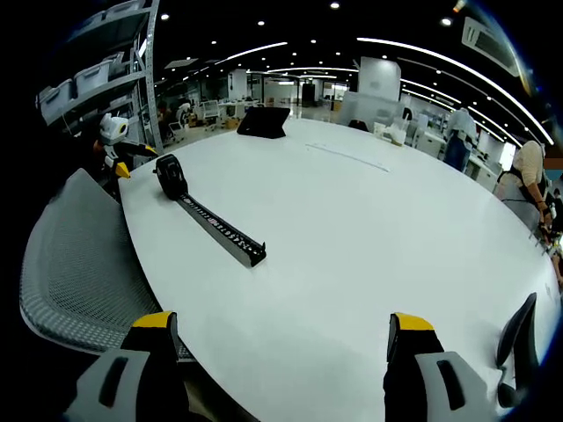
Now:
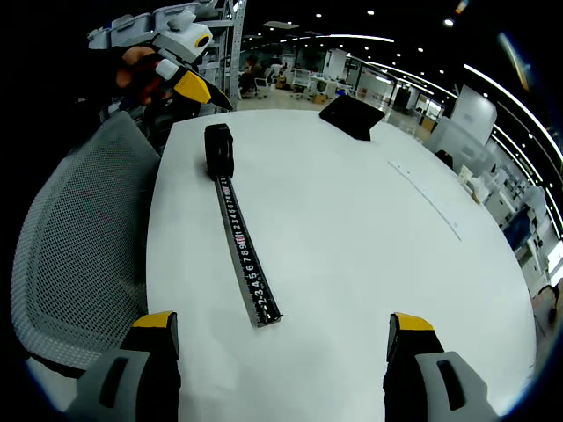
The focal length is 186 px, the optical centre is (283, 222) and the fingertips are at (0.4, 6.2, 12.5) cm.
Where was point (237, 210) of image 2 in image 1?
[203, 208]
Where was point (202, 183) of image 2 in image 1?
[165, 204]
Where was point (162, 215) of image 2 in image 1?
[141, 235]
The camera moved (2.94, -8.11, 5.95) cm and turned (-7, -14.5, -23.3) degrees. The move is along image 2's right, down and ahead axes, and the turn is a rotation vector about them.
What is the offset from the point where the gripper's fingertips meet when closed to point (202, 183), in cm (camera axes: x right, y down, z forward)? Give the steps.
Match in image 1: (165, 204)
Lens distortion: too large to triangulate
Depth by eye ≈ 29.6 cm
Right of the camera ≈ -14.0 cm
Down from the camera ≈ -6.8 cm
From the fingertips = (right, down, depth) - fingertips = (-14.0, -6.8, 29.6) - (0.4, 6.2, 12.5) = (-14.4, -13.0, 17.1) cm
If I closed now, would that point be between the fingertips? no
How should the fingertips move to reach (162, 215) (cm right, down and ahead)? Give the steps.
Match in image 1: (141, 235)
Lens distortion: too large to triangulate
Depth by eye ≈ 24.0 cm
Right of the camera ≈ -18.5 cm
Down from the camera ≈ -1.1 cm
From the fingertips = (right, down, depth) - fingertips = (-18.5, -1.1, 24.0) - (0.4, 6.2, 12.5) = (-18.9, -7.3, 11.5) cm
If I closed now, would that point be between the fingertips? no
